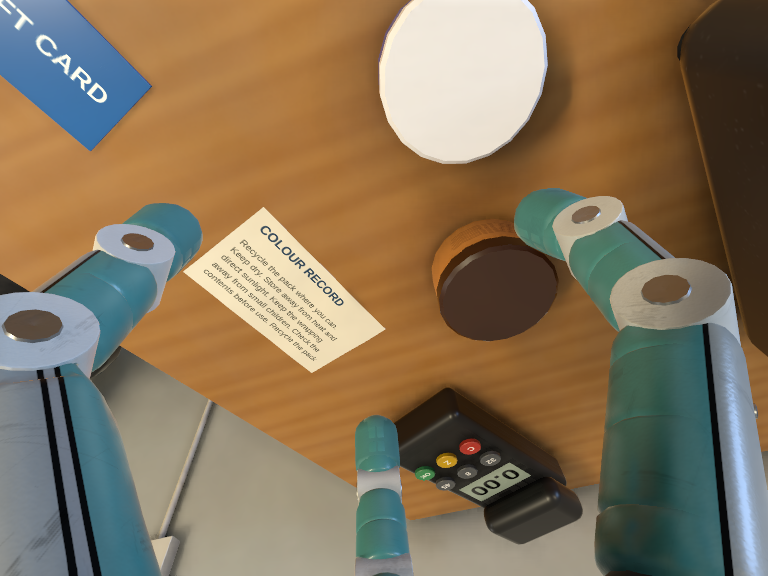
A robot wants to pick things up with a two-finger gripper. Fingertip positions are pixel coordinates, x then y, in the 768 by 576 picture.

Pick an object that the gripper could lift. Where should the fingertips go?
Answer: [[402, 472], [445, 467]]

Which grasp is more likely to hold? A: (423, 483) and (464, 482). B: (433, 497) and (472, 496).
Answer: A

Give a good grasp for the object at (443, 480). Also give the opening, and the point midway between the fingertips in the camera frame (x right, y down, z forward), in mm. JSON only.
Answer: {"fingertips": [[421, 483], [468, 479]], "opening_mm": 44, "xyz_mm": [56, 179, 365]}

